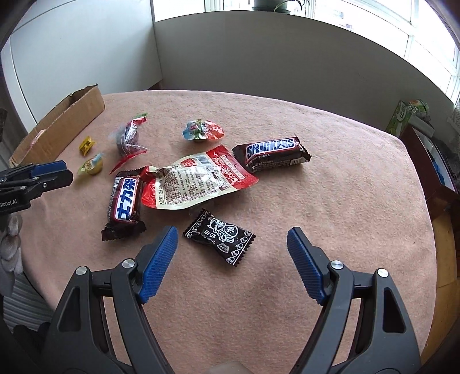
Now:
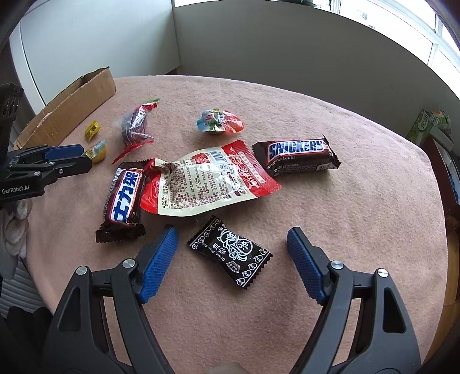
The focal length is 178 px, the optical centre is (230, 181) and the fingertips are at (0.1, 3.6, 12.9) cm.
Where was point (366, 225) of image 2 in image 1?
[341, 208]
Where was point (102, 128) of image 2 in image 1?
[96, 143]
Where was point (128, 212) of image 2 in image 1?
[130, 211]
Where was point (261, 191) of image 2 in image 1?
[241, 185]
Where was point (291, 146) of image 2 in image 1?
[266, 146]
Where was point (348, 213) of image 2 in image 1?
[323, 198]
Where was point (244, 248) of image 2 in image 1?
[231, 232]
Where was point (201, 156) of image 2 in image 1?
[189, 161]
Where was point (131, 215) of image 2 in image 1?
[133, 213]
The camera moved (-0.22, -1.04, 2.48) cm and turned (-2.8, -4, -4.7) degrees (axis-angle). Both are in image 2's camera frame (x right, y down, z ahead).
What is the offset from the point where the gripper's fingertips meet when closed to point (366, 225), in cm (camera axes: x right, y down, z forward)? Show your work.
In image 1: (341, 208)
Lens distortion: too large to triangulate
Depth: about 11.7 cm
Right of the camera: about 11.9 cm
Down from the camera: about 3.9 cm
Offset = (right, down, depth) - fingertips = (11.9, 3.9, 11.7) - (0.1, 3.6, 12.9) = (11.8, 0.3, -1.2) cm
Would closing now pinch that exact spot? no
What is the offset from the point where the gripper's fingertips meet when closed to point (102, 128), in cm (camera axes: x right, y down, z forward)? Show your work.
In image 1: (96, 143)
Lens distortion: too large to triangulate
Depth: about 21.1 cm
Right of the camera: about -19.7 cm
Down from the camera: about -8.1 cm
Offset = (right, down, depth) - fingertips = (-19.7, -8.1, 21.1) - (0.1, 3.6, 12.9) = (-19.8, -11.7, 8.2) cm
Would closing now pinch that exact spot? no
